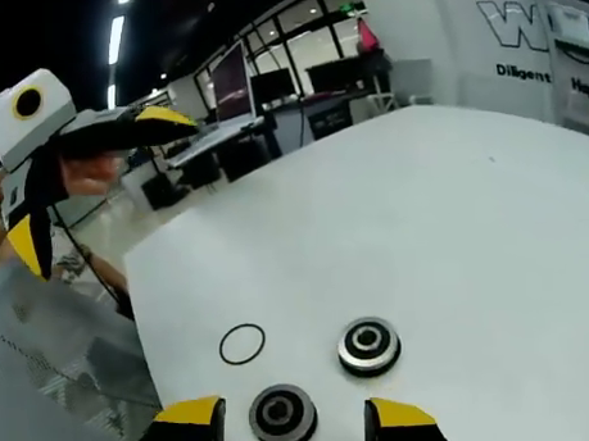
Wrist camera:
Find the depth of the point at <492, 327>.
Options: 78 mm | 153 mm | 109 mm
153 mm
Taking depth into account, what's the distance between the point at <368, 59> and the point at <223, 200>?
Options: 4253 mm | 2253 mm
2253 mm
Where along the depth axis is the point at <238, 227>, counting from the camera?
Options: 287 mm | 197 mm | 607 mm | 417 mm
417 mm
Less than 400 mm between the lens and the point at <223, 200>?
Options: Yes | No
No
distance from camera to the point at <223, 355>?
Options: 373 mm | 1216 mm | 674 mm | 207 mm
207 mm
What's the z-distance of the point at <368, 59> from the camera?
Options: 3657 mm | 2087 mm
2087 mm
